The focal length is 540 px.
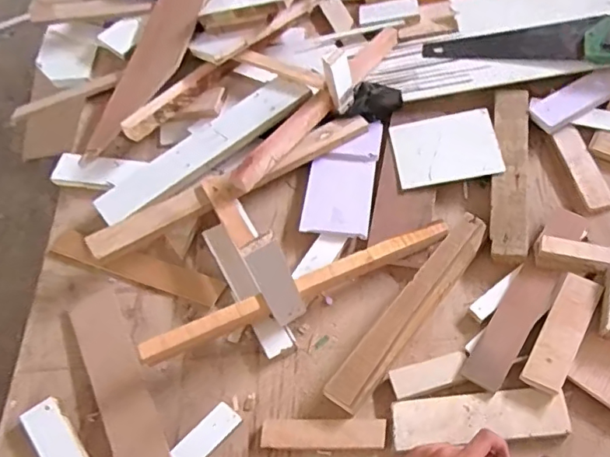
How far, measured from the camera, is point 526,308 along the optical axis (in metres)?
0.748

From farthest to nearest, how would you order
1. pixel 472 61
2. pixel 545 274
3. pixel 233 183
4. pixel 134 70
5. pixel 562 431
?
pixel 134 70, pixel 472 61, pixel 233 183, pixel 545 274, pixel 562 431

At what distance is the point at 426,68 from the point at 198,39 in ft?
1.448

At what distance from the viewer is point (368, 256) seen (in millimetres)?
825

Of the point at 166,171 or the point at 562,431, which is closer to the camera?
the point at 562,431

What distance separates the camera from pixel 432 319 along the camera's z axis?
2.638ft

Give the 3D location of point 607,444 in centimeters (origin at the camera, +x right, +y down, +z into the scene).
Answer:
(41.8, 29.8, 64.6)

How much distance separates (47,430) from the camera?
79.0 centimetres

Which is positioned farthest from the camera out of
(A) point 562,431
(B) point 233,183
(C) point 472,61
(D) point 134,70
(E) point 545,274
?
(D) point 134,70

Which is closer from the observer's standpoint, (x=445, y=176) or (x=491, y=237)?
(x=491, y=237)

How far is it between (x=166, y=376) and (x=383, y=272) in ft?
1.181

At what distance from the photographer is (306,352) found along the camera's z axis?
2.659 ft

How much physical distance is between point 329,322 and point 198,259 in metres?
0.263

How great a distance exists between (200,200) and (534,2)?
74.7 cm

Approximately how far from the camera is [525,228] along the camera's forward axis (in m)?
0.826

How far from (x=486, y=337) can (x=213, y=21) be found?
796 millimetres

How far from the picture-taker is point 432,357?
2.523 feet

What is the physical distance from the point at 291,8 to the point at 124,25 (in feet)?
1.247

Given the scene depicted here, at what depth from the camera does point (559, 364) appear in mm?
685

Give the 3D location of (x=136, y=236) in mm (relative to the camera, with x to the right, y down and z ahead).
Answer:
(-256, 23, 925)

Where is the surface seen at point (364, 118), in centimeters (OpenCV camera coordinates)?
(11.8, -19.5, 102.3)

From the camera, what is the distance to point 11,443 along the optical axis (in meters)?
0.785

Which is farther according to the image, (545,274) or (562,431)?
(545,274)
